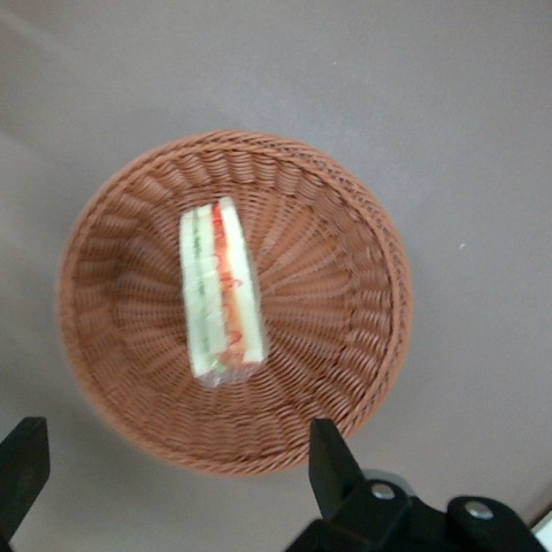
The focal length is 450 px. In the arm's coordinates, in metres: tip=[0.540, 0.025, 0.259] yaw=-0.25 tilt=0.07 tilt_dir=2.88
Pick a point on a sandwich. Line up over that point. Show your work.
Sandwich: pixel (219, 297)
Where the gripper would land: (211, 324)
Gap right in the picture ≈ 0.005 m
Gap up in the picture ≈ 0.016 m
Picture right, in the arm's axes = (cos(yaw), sin(yaw)) = (cos(-0.25), sin(-0.25)) = (0.969, -0.247)
Picture up, in the arm's axes = (-sin(yaw), cos(yaw)) = (0.247, 0.969)
Move = gap right · picture right + gap up · picture up = 0.005 · (0.969, -0.247) + 0.016 · (0.247, 0.969) = (0.009, 0.014) m
Target = tip + move = (0.540, 0.025) + (0.009, 0.014) = (0.549, 0.039) m
Distance to move = √(0.009² + 0.014²) = 0.017 m
Lined up before the move (within 0.02 m)? 0.017 < 0.02, so yes
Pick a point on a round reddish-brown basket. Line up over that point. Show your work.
Round reddish-brown basket: pixel (328, 220)
Where the gripper would land: (211, 324)
Gap right in the picture ≈ 0.095 m
Gap up in the picture ≈ 0.067 m
Picture right, in the arm's axes = (cos(yaw), sin(yaw)) = (cos(-0.25), sin(-0.25)) = (0.969, -0.247)
Picture up, in the arm's axes = (-sin(yaw), cos(yaw)) = (0.247, 0.969)
Move = gap right · picture right + gap up · picture up = 0.095 · (0.969, -0.247) + 0.067 · (0.247, 0.969) = (0.109, 0.041) m
Target = tip + move = (0.540, 0.025) + (0.109, 0.041) = (0.649, 0.066) m
Distance to move = √(0.109² + 0.041²) = 0.116 m
Lined up before the move (within 0.02 m)? 0.116 ≥ 0.02, so no
